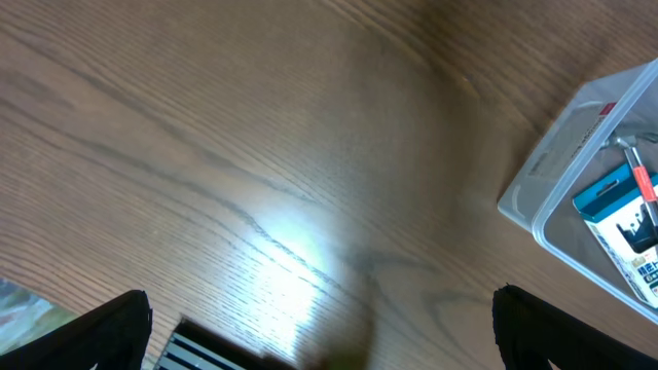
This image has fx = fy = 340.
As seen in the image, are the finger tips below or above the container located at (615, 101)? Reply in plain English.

In the image, the finger tips are below the container located at (615, 101).

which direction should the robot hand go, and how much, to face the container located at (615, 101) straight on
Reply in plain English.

0.230 m right and 0.016 m up.

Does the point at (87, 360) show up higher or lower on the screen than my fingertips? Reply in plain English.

The point at (87, 360) is lower in the photo.

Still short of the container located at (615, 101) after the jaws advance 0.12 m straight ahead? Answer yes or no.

yes

